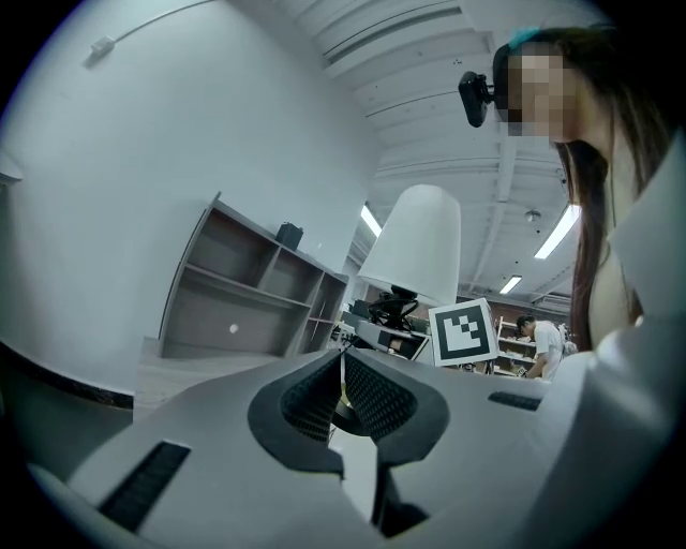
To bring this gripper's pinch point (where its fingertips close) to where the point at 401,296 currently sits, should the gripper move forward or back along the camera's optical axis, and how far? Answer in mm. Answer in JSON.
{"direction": "forward", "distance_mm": 118}

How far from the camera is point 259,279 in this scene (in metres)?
0.66

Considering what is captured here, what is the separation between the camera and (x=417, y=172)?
1769 mm

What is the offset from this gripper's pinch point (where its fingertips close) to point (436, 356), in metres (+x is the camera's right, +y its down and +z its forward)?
(0.088, 0.031, 0.029)

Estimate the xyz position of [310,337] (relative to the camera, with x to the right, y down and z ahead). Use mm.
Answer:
(-221, 447, 1075)

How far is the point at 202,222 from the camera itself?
1.351 feet

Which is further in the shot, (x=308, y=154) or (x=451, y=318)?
(x=308, y=154)

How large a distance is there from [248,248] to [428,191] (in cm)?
71.7

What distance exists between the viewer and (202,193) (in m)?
0.48

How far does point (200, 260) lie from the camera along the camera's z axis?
516mm

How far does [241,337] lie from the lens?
0.69 m

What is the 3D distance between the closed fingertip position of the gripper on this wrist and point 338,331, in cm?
391.0

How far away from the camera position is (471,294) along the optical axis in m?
4.54

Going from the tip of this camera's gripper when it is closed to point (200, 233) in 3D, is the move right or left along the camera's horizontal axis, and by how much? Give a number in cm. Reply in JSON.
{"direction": "left", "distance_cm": 55.3}

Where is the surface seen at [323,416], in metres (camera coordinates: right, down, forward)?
(-0.012, 0.089, 0.081)

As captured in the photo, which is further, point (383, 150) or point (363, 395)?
point (383, 150)

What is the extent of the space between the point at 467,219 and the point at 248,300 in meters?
3.00

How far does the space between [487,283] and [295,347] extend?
5.10m

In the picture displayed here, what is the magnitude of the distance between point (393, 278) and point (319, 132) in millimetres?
1182

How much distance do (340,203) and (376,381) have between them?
3.941 ft

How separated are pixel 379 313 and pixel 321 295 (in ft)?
2.89

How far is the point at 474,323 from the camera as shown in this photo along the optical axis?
0.14 meters

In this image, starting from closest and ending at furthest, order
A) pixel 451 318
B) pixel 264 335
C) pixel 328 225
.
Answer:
pixel 451 318 → pixel 264 335 → pixel 328 225

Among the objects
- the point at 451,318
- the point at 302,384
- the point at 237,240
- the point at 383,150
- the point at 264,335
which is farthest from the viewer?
the point at 383,150

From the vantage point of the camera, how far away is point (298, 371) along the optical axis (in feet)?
0.25

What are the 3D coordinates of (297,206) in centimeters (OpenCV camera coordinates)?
(-25.0, -37.8, 85.6)

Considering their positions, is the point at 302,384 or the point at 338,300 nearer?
the point at 302,384
